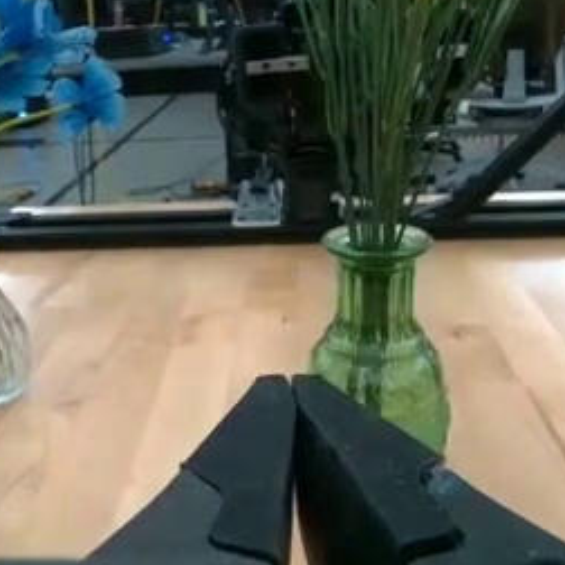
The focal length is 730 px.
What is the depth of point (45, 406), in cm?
47.7
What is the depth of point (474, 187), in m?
0.751
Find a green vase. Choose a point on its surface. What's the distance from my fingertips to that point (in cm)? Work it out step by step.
Where the fingertips would meet: at (293, 421), depth: about 11.0 cm
Green vase: at (377, 357), depth: about 33.8 cm
Forward = object depth - fingertip depth = 33.8 - 11.0 = 22.8 cm
Right of the fingertips: about 6.0 cm
Down from the fingertips: about 1.0 cm
Distance = sqrt(forward^2 + right^2 + down^2) = sqrt(22.8^2 + 6.0^2 + 1.0^2) = 23.6 cm
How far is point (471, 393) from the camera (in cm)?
46.4
